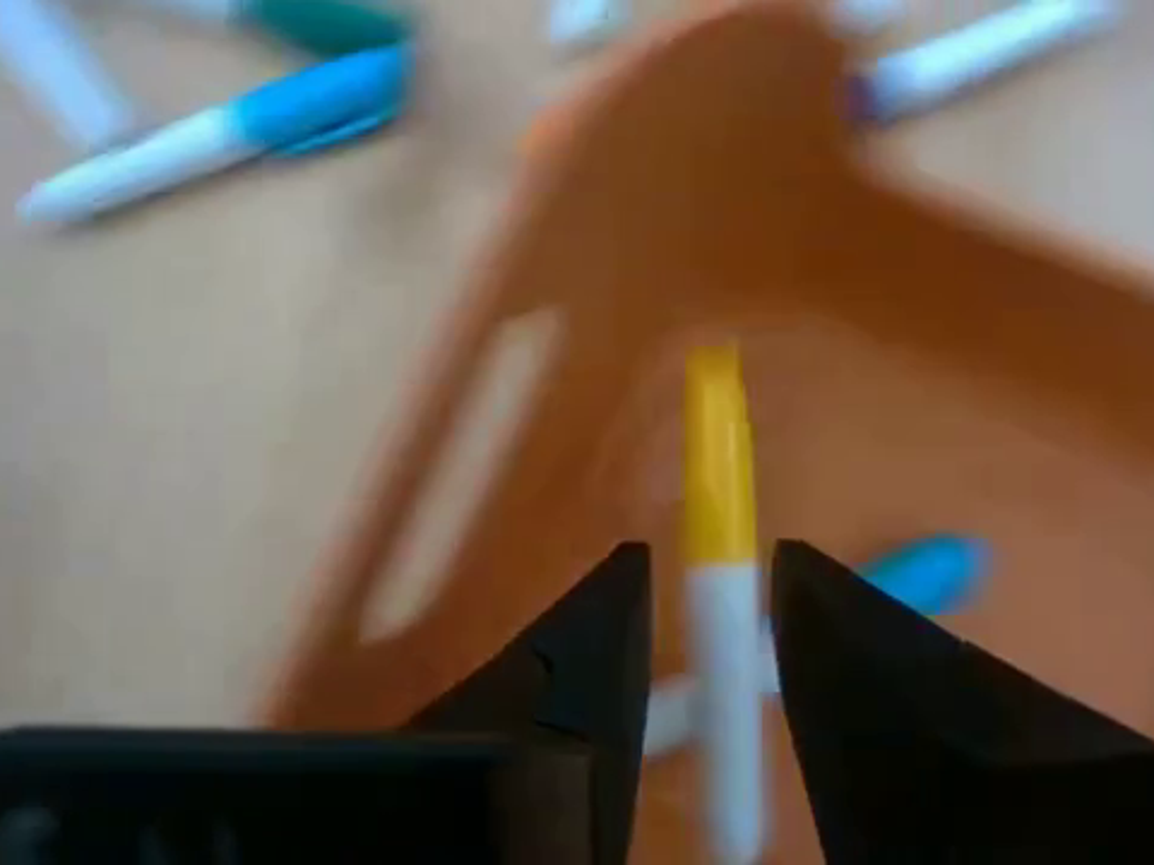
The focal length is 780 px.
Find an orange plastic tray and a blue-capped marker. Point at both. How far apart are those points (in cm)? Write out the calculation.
Orange plastic tray: at (1006, 395), depth ≈ 17.3 cm
Blue-capped marker: at (332, 99), depth ≈ 17.8 cm
Difference in the image plane ≈ 16.7 cm
Depth difference = 17.8 − 17.3 = 0.5 cm
Straight-line distance = √(difference in the image plane² + depth difference²) = √(16.7² + 0.5²) = 16.7 cm
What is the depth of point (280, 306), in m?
0.18
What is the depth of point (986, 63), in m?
0.18
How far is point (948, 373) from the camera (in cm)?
17.4
